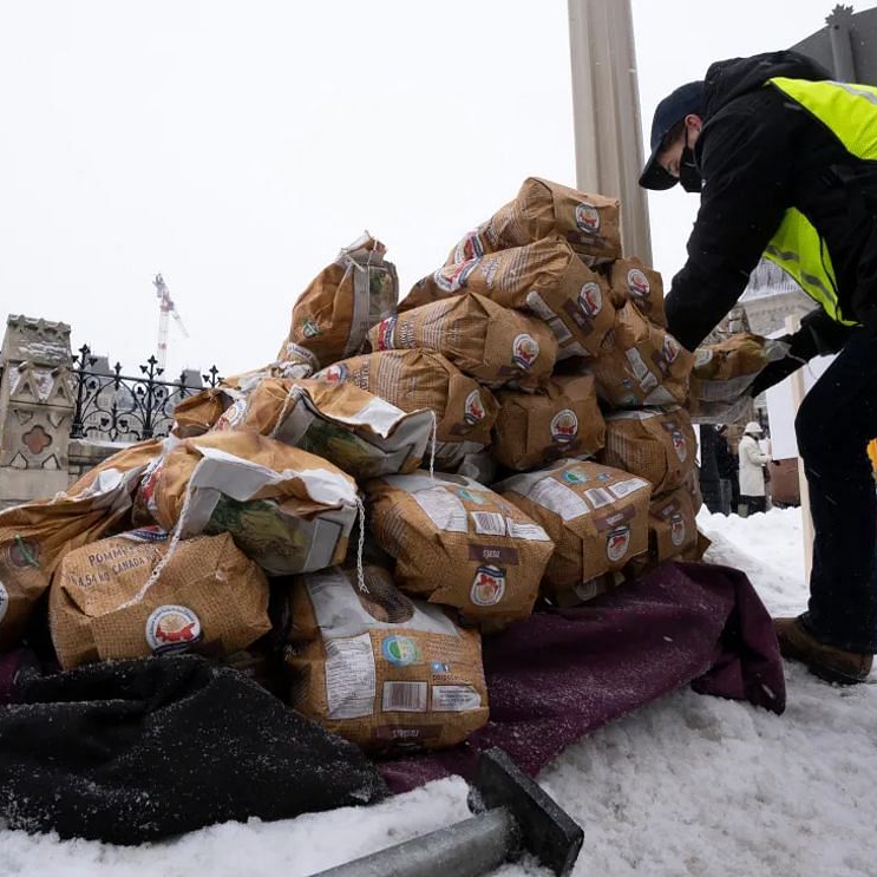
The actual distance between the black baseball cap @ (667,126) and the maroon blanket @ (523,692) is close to 964 millimetres.
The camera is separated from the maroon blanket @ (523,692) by 1014 millimetres.
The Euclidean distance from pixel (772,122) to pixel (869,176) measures 152 millimetres.
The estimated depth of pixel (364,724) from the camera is 864 millimetres.
